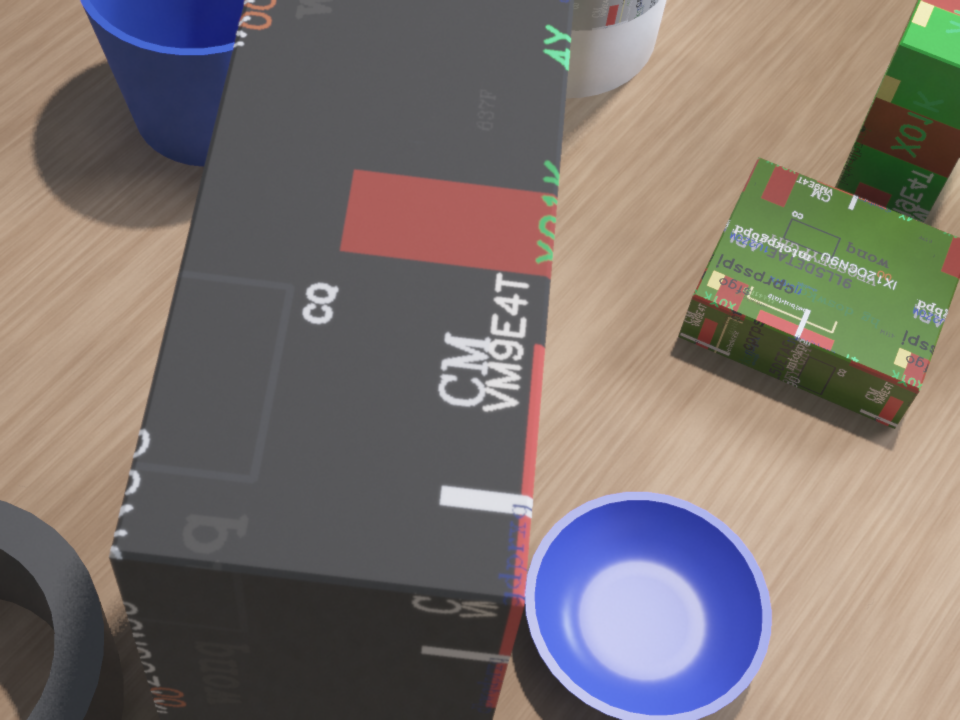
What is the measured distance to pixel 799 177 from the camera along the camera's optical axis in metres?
0.577

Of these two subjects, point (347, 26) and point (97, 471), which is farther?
point (97, 471)

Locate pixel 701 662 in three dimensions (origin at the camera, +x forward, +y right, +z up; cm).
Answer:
(49.6, 7.3, -10.0)

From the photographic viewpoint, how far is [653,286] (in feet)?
1.904

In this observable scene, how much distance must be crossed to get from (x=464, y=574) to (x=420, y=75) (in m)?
0.087

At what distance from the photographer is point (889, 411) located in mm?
547

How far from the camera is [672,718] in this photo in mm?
471

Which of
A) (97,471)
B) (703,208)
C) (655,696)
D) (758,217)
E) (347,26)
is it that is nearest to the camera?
(347,26)

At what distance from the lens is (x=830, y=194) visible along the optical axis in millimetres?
574

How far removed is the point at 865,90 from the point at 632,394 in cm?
19.1

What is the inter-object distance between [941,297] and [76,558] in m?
0.319

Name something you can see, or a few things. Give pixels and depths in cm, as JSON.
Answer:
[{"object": "bowl", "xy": [648, 607], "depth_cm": 50.6}]

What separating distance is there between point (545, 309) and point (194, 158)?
0.394 m

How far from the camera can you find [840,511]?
535mm

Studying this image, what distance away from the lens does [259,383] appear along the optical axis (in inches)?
8.23

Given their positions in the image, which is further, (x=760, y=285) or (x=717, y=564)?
(x=760, y=285)

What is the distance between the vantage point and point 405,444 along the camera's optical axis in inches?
8.11

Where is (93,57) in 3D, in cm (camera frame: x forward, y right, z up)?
(61.8, -15.9, 12.5)
